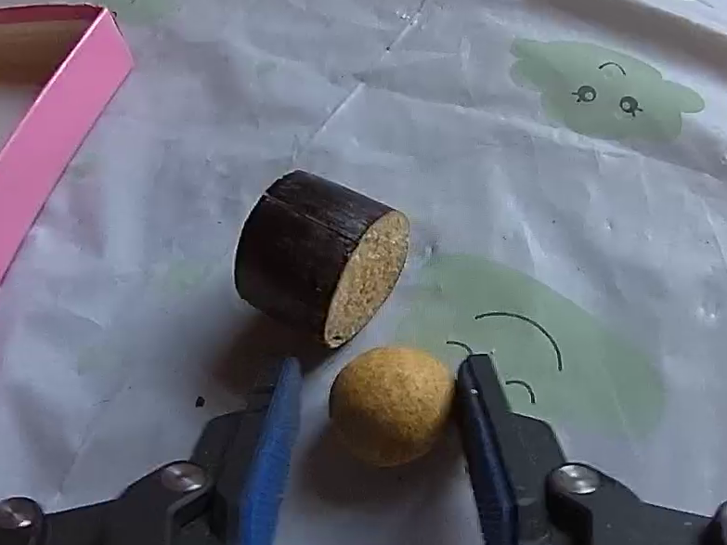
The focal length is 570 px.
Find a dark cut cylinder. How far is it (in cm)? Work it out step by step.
Position in the image: (320, 256)
Opposite edges: (285, 324), (352, 190)
Size in pixels = √((352 - 285)² + (324 - 190)²) = 150 px
Real size ≈ 3.3 cm
Depth = focal length × real size / size in pixels = 570 × 3.3 / 150 = 12.5 cm
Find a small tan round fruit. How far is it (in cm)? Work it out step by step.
Position in the image: (392, 394)
Opposite edges: (330, 394), (448, 417)
Size in pixels = √((448 - 330)² + (417 - 394)²) = 120 px
Real size ≈ 2.4 cm
Depth = focal length × real size / size in pixels = 570 × 2.4 / 120 = 11.4 cm
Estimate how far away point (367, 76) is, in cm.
19.0
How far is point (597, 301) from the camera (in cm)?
13.7
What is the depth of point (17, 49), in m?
0.209
